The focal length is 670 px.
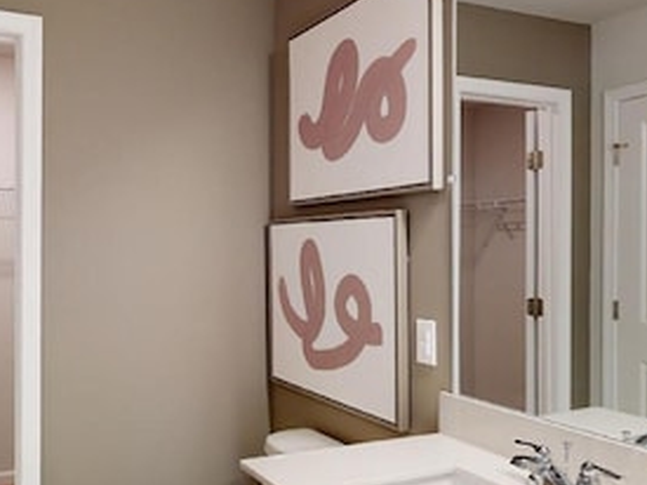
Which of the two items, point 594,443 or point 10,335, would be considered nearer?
point 594,443

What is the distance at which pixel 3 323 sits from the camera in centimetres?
355

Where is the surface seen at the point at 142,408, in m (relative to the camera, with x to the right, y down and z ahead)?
(-0.63, 0.58, 2.23)

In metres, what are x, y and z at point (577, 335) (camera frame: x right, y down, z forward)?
(0.54, 0.21, 1.55)

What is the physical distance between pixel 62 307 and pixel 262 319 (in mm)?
745

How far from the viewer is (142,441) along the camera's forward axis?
223 centimetres

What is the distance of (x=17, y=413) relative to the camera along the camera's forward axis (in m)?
2.02

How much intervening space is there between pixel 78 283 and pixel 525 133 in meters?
1.42

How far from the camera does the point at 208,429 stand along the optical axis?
236cm

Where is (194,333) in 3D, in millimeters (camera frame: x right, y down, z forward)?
(-474, 328, 2341)

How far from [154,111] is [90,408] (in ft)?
3.40

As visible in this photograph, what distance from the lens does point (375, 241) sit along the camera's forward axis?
6.43ft

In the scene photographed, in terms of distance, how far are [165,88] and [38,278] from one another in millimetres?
791

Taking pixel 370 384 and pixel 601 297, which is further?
pixel 370 384

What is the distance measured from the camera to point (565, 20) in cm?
159

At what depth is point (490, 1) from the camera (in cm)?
171

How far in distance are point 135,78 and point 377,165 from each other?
917mm

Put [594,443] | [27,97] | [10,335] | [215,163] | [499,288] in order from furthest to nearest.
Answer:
[10,335]
[215,163]
[27,97]
[499,288]
[594,443]

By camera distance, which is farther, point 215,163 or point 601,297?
point 215,163

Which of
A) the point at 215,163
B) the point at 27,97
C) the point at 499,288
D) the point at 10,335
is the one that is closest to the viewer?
the point at 499,288

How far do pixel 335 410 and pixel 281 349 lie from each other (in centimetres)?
34

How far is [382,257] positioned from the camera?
1936 millimetres

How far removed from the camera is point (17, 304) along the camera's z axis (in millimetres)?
2029
